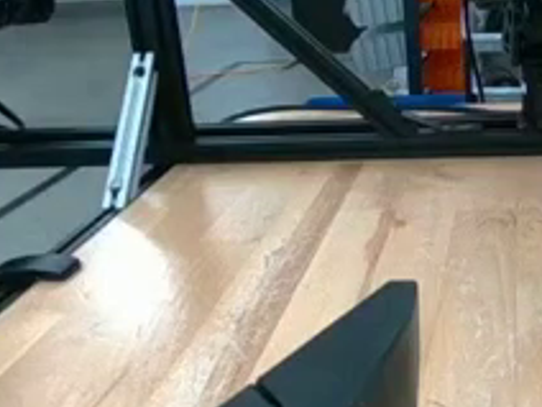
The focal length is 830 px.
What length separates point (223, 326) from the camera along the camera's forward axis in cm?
51.5

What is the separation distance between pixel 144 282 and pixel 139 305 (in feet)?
0.11

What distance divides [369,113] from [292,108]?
0.16 metres

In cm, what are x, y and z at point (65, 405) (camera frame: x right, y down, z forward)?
(-10.1, 10.3, 46.2)

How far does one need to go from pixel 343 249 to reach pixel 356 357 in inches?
20.18

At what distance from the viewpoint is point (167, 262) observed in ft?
2.02

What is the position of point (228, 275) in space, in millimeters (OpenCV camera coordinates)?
(-25, 48, 579)

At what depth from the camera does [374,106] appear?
75.8 centimetres

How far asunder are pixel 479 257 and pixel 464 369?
0.457ft

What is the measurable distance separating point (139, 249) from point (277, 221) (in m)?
0.10

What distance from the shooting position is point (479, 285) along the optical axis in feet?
1.68

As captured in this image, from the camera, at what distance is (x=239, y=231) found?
25.60 inches

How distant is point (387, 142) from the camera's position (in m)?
0.77

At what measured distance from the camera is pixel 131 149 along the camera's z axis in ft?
2.51

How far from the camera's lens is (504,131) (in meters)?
0.74

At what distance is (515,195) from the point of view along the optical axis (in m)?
0.64

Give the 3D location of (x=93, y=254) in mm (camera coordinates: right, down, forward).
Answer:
(-123, 36, 646)

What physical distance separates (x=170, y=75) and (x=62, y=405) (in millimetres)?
411
